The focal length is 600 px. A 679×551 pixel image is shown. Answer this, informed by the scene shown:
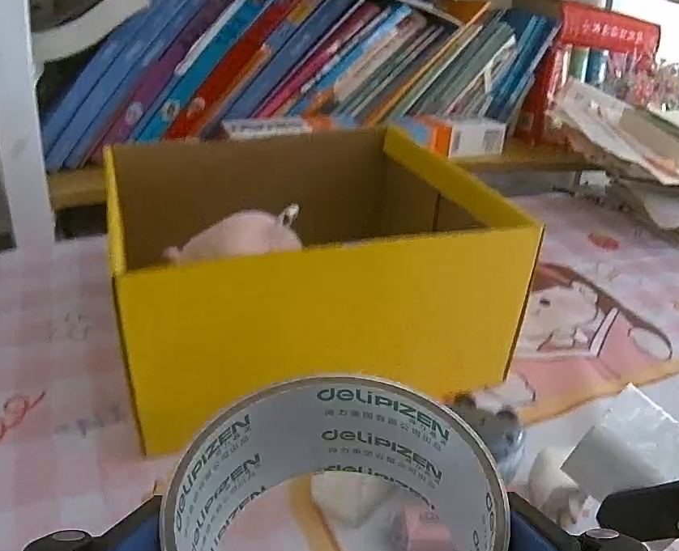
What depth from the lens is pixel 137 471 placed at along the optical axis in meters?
0.306

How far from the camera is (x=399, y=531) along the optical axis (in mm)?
283

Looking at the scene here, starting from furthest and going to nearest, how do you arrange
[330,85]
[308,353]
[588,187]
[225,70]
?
[588,187] → [330,85] → [225,70] → [308,353]

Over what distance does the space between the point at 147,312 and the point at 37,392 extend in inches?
5.84

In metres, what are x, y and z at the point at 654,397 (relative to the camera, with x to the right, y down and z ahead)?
(0.230, 0.083, 0.392)

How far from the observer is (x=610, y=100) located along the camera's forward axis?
29.25 inches

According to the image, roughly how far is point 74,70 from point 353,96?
31.7 centimetres

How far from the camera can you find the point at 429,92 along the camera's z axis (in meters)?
0.717

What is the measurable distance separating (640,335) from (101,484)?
0.426 m

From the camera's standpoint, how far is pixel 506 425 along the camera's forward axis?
0.290 m

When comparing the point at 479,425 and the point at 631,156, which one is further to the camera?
the point at 631,156

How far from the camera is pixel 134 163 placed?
17.33 inches

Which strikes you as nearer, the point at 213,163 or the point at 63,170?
the point at 213,163

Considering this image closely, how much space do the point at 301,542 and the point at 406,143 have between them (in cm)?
32.1

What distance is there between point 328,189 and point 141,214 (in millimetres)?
157

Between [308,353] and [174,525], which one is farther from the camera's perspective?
[308,353]

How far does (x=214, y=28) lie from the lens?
0.587m

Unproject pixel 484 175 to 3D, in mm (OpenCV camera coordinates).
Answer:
(184, -129, 751)

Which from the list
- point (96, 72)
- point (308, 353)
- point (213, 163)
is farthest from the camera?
point (96, 72)

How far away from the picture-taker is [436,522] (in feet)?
0.894

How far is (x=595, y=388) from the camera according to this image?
39.9 centimetres

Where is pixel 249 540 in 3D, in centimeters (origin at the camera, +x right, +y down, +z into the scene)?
(-4.5, 12.9, 27.4)

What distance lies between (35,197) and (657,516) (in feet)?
1.794
